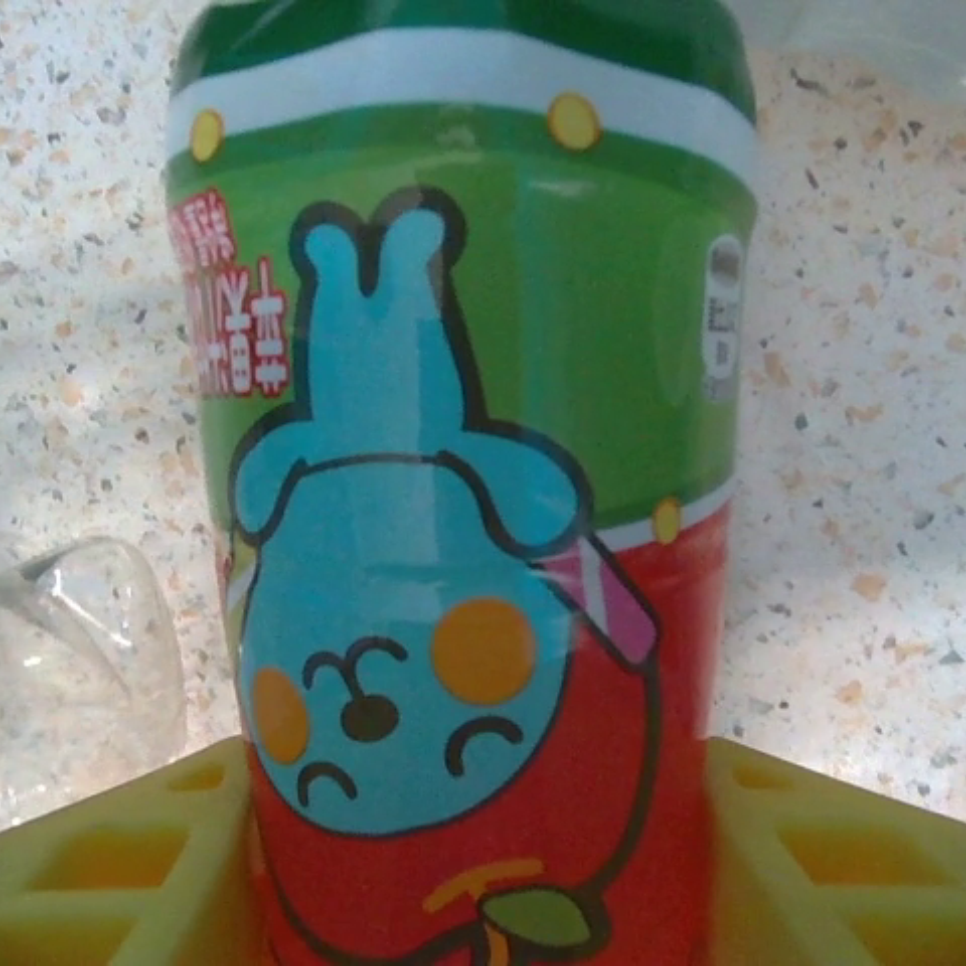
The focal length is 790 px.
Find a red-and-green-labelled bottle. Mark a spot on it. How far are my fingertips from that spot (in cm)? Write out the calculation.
Where the fingertips would meet: at (481, 783), depth: about 9.3 cm
Red-and-green-labelled bottle: at (463, 216), depth: about 5.9 cm
Ahead = object depth - fingertip depth = 5.9 - 9.3 = -3.4 cm
Right of the fingertips: about -0.2 cm
Down from the fingertips: about -5.5 cm
Total distance = sqrt(ahead^2 + right^2 + down^2) = sqrt((-3.4)^2 + (-0.2)^2 + (-5.5)^2) = 6.5 cm
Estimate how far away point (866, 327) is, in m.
0.115
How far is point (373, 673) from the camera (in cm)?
6.5
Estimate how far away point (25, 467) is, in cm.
13.1
